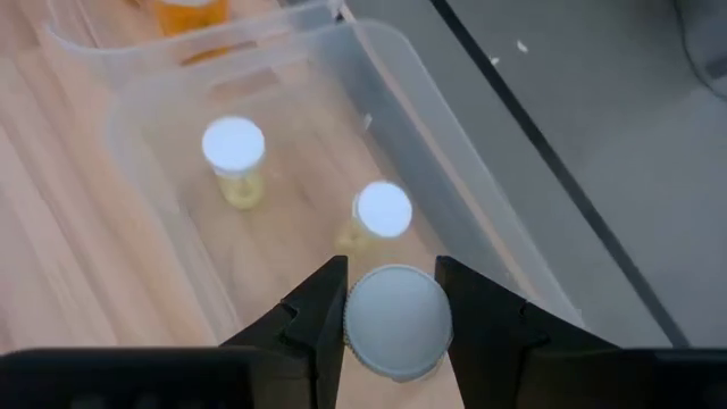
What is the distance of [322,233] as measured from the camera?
0.231m

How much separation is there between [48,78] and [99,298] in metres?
0.137

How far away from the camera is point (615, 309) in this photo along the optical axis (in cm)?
118.6

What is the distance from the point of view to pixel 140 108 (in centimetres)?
15.6

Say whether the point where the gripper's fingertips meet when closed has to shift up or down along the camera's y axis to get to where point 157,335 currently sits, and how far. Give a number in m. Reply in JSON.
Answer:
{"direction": "down", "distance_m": 0.051}

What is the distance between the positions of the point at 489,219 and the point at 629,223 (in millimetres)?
1415

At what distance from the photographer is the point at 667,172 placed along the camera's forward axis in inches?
56.18

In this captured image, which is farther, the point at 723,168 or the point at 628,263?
the point at 723,168

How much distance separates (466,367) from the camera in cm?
8.3

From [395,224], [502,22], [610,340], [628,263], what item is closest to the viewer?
[395,224]

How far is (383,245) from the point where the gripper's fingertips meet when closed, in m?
0.129

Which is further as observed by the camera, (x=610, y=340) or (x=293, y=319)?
(x=610, y=340)

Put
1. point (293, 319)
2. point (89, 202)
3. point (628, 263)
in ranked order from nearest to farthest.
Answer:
1. point (293, 319)
2. point (89, 202)
3. point (628, 263)

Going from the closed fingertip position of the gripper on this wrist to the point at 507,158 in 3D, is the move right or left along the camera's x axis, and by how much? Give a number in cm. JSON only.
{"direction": "right", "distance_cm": 48.7}

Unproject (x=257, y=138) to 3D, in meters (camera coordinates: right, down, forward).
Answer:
(-0.048, -0.031, 0.169)

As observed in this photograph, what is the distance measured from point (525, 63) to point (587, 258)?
2.484 ft

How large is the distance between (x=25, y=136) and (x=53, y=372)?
24.3cm

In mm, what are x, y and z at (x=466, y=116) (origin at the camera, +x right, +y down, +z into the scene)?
(359, -307, 1257)

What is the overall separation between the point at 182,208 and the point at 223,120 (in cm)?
7.6

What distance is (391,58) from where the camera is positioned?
19.0cm

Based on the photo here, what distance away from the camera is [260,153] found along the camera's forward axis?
0.167 m

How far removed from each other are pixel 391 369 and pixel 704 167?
78.54 inches

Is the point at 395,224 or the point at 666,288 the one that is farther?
the point at 666,288

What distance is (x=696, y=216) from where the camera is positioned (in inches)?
54.97

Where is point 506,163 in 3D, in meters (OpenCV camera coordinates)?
(0.491, -0.145, 1.244)

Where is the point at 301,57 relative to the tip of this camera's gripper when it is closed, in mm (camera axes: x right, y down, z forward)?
(-41, -93, 74)

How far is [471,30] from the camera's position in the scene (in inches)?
54.15
